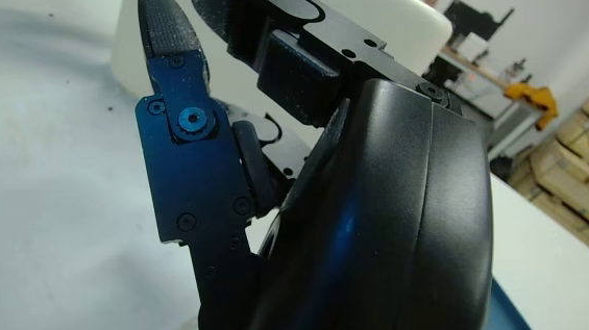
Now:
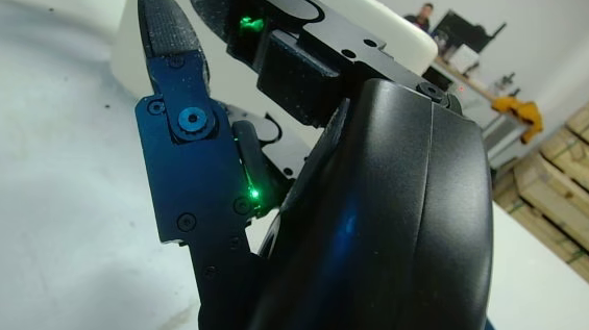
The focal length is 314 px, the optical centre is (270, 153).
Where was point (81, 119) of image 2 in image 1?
[83, 121]
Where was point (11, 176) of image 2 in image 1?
[13, 182]
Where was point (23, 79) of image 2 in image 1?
[23, 84]
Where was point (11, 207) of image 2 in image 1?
[13, 214]
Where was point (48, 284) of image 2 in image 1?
[52, 292]
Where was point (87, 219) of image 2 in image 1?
[91, 223]
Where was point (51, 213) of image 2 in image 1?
[54, 219]
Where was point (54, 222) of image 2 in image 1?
[57, 227]
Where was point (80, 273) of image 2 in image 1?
[85, 279]
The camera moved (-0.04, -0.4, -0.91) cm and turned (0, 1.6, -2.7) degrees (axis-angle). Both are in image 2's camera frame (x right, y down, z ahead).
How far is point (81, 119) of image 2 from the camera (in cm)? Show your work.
Match in image 1: (83, 121)
Lens distortion: small
Without the rotation = (83, 121) rotated by (0, -1.6, 2.7) degrees = (73, 111)
Disparity in x = 73 − 81 = -8 px, too small to triangulate
Depth ≈ 22.5 cm
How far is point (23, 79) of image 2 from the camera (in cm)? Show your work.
Match in image 1: (23, 84)
Lens distortion: small
Without the rotation = (23, 84) rotated by (0, -1.6, 2.7) degrees = (12, 70)
Disparity in x = 12 − 23 = -11 px
Pixels from centre = 12 − 270 = -258 px
Depth = (focal length × move right − pixels from centre × move ahead) / disparity = (314 × (-0.04) − (-258) × (-0.91)) / (-11) = (-12.56 − 234.78) / (-11) = -247.34 / (-11) = 22.5 cm
